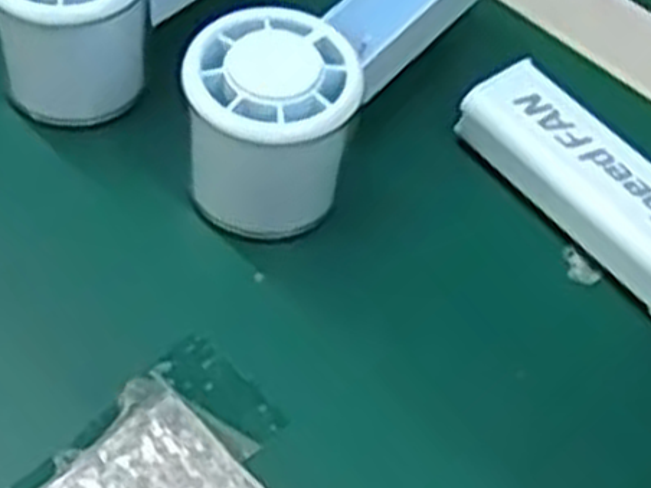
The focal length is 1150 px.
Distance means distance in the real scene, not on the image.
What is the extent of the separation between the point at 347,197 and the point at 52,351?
0.489ft

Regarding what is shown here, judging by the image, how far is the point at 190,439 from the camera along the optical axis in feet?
1.146

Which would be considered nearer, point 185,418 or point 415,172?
point 185,418

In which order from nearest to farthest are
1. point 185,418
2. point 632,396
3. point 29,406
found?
1. point 185,418
2. point 632,396
3. point 29,406

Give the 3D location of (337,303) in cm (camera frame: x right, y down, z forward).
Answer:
(0.4, 2.1, 40.9)

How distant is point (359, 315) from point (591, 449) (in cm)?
9.1

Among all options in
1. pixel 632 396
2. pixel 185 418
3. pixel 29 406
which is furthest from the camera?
pixel 29 406

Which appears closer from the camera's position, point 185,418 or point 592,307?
point 185,418

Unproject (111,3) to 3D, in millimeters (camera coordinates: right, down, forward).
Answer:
(-72, -81, 388)

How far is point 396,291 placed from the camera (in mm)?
409

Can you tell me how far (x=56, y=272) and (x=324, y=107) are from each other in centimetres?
15.7

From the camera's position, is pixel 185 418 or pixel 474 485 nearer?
pixel 185 418

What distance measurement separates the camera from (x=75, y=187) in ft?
1.477

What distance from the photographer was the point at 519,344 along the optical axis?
16.09 inches

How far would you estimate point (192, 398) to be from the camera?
0.365 metres

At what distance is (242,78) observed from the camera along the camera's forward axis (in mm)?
369

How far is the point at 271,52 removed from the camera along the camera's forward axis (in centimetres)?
37.7

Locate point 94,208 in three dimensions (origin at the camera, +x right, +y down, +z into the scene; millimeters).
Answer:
(-91, -14, 449)

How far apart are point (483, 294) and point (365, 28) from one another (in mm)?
107

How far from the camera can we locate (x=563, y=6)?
0.466m

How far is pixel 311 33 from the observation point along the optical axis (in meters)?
0.382

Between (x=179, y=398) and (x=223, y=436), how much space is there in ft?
0.063

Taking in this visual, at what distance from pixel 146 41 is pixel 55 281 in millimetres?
108
